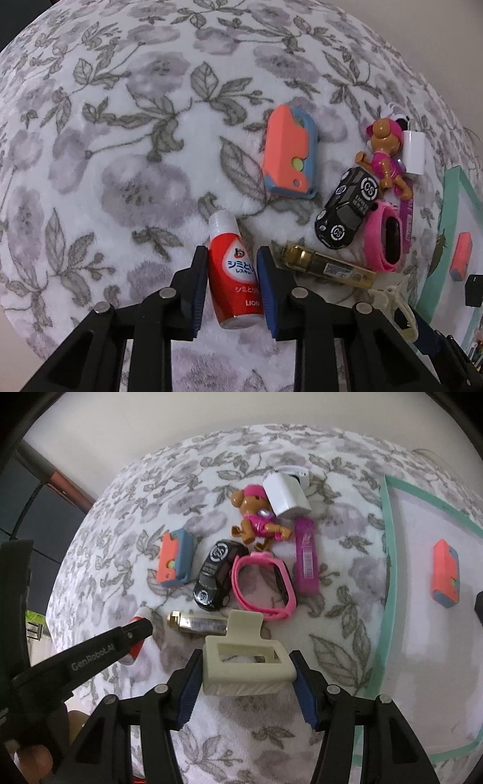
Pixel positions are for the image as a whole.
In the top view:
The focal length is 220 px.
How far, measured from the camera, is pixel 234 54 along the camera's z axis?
194mm

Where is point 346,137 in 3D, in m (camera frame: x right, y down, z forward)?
(0.104, -0.058, 0.191)

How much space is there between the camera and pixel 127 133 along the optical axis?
0.157 meters

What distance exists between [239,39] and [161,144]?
6.30 inches

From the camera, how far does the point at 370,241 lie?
15.3 cm

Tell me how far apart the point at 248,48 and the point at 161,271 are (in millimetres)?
237

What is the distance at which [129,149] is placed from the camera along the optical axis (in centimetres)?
15.4

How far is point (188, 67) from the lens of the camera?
0.182 metres

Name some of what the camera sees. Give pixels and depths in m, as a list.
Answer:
- red stain-remover bottle [237,287]: 0.098 m
- orange-and-blue case [288,156]: 0.151 m
- floral blanket [125,131]: 0.157 m

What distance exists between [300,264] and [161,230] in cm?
10.0

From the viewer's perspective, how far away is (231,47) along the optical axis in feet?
0.647

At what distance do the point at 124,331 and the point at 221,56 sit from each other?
0.236 metres

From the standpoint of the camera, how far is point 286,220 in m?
0.162

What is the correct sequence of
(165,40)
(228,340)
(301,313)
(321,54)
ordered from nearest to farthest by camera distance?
(301,313), (228,340), (165,40), (321,54)

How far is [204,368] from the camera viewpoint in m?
0.125

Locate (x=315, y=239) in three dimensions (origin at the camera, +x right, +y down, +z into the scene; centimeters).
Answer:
(5.9, 3.4, 16.2)

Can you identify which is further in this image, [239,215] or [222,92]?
[222,92]

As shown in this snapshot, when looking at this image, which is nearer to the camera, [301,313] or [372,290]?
[301,313]
